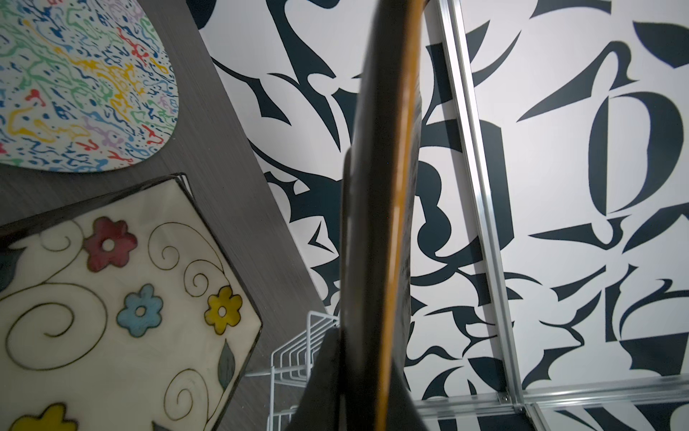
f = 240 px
How far is the surface at (112, 25) away from the surface at (280, 116)? Reply in plain English.
I get 24.9 centimeters.
How far is the surface at (626, 195) away from the surface at (282, 28)? Reply in plain English.
I get 70.2 centimeters.
How far is the surface at (550, 262) away from the surface at (269, 134)? Reply in plain English.
I get 65.5 centimeters.
Estimate depth: the surface at (112, 25). Reply in plain English.
Roughly 26.3 centimeters from the viewpoint.
Give me the depth of the surface at (444, 384). Reply in plain English.
Maybe 71.4 centimeters.
what depth is the surface at (280, 116) at
Reply in plain English.
About 48.1 centimeters from the camera.
I'd like to know how much farther the surface at (550, 262) is than the surface at (282, 28) from where the camera is. Reply in plain English.
10.4 centimeters more distance.
